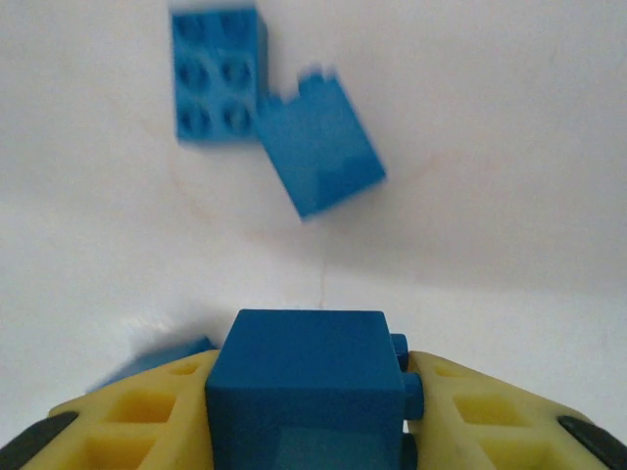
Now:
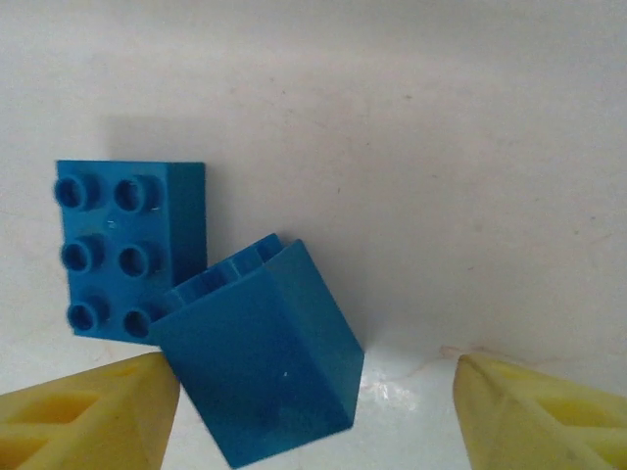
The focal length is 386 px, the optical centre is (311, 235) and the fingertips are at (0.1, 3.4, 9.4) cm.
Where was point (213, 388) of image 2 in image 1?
[291, 161]
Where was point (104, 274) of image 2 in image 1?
[206, 88]
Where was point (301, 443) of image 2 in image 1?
[345, 195]
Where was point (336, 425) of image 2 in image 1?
[371, 178]
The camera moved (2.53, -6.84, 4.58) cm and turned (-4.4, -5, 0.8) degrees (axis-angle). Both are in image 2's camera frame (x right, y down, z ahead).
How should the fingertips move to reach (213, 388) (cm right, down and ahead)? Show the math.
Same point in image 1: (291, 161)
Lens distortion: small
With the camera's turn undone = (291, 161) rotated by (4.4, 5, -0.8) degrees = (323, 130)
Shift in y = 130 - 388 = -258 px
Pixels from centre = 130 - 235 = -105 px
Depth = (focal length * move down - pixels from centre * move ahead) / shift = (386 * (-6.84) - (-105) * 4.58) / (-258) = (-2640.24 - (-480.9)) / (-258) = -2159.34 / (-258) = 8.4 cm
Right of the camera = (x - centre x) * depth / focal length = (213 - 311) * 8.4 / 386 = -2.1 cm
Down from the camera = (y - centre y) * depth / focal length = (388 - 235) * 8.4 / 386 = 3.3 cm
Offset = (right, down, depth) - fingertips = (-2.1, 3.3, 8.4) - (0.1, 3.4, 9.4) = (-2.2, -0.1, -1.0) cm
Is that point where the fingertips would close? maybe
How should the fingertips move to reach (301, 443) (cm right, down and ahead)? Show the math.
Same point in image 1: (345, 195)
Lens distortion: small
With the camera's turn undone = (345, 195) rotated by (4.4, 5, -0.8) degrees = (379, 163)
Shift in y = 163 - 443 = -280 px
Pixels from centre = 163 - 235 = -72 px
Depth = (focal length * move down - pixels from centre * move ahead) / shift = (386 * (-6.84) - (-72) * 4.58) / (-280) = (-2640.24 - (-329.76)) / (-280) = -2310.48 / (-280) = 8.3 cm
Right of the camera = (x - centre x) * depth / focal length = (301 - 311) * 8.3 / 386 = -0.2 cm
Down from the camera = (y - centre y) * depth / focal length = (443 - 235) * 8.3 / 386 = 4.5 cm
Offset = (right, down, depth) - fingertips = (-0.2, 4.5, 8.3) - (0.1, 3.4, 9.4) = (-0.3, 1.1, -1.1) cm
Is that point where the fingertips would close? yes
